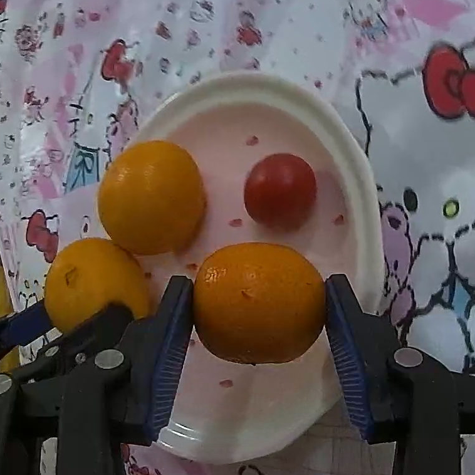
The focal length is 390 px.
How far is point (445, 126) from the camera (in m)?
0.134
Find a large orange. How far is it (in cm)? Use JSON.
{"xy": [150, 199], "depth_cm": 18.8}
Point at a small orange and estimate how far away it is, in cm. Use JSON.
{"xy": [91, 273], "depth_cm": 18.3}
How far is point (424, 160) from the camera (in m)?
0.139
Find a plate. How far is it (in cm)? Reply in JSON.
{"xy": [234, 412], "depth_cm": 16.3}
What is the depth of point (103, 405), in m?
0.062
